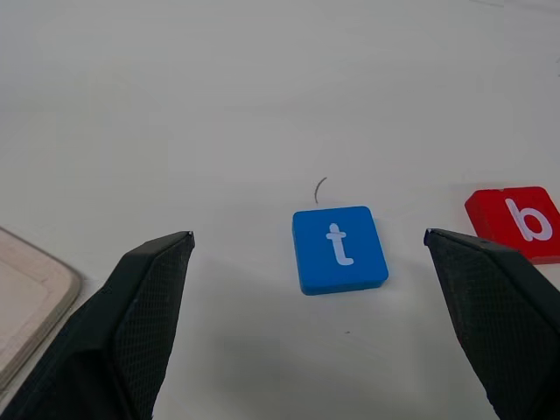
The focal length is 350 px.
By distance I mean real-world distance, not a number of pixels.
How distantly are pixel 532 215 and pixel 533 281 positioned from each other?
8.9cm

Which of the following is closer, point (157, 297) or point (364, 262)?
point (157, 297)

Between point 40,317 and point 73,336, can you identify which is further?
point 40,317

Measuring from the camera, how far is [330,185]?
0.161 meters

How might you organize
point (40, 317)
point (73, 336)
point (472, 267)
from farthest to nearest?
point (40, 317) → point (472, 267) → point (73, 336)

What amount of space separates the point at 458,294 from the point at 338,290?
0.164 feet

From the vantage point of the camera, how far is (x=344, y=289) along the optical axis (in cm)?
12.9

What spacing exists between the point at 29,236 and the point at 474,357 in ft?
0.536

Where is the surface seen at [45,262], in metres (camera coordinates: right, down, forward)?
(-0.091, 0.021, 0.135)

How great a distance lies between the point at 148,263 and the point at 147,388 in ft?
0.080

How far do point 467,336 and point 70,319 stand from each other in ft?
0.280

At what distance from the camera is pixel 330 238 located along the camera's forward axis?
0.440 ft

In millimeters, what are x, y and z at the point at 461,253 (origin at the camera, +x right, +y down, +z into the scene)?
(46, 11, 85)

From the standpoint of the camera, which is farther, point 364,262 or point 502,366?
point 364,262

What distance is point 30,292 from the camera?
5.05 inches

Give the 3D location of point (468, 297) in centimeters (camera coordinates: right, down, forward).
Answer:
(4.5, 2.1, 8.1)

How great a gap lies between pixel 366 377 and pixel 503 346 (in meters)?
0.058

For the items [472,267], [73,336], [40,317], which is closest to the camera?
[73,336]

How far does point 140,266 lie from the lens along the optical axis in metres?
0.072

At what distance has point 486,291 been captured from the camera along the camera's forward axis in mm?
74

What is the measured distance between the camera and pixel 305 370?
0.117m

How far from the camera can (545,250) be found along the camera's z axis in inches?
5.06

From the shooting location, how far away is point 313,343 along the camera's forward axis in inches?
4.84
